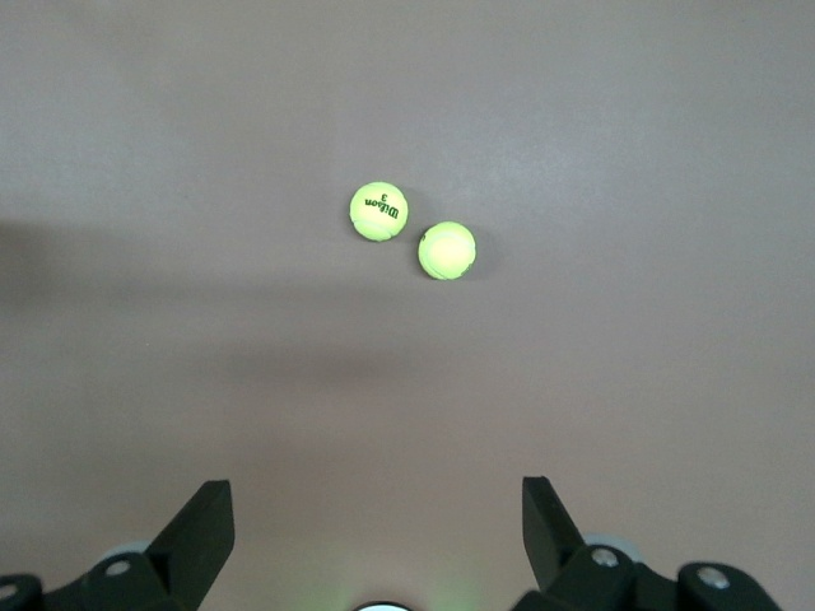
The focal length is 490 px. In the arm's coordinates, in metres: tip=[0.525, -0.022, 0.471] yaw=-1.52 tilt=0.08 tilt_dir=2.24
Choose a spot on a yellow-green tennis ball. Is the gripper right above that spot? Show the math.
Yellow-green tennis ball: pixel (377, 204)
Going straight down, the gripper lands at: (422, 294)
Error right in the picture ≈ -0.048 m
Error up in the picture ≈ 0.111 m
Picture right, in the arm's axes = (cos(yaw), sin(yaw)) = (cos(-1.52), sin(-1.52)) = (0.051, -0.999)
Picture up, in the arm's axes = (-sin(yaw), cos(yaw)) = (0.999, 0.051)
Move = error right · picture right + error up · picture up = -0.048 · (0.051, -0.999) + 0.111 · (0.999, 0.051) = (0.108, 0.054) m
New position = tip + move = (0.525, -0.022) + (0.108, 0.054) = (0.633, 0.032) m
Length of the move = √(0.108² + 0.054²) = 0.121 m
Lined up (within 0.02 m)? 0.121 ≥ 0.02, so no
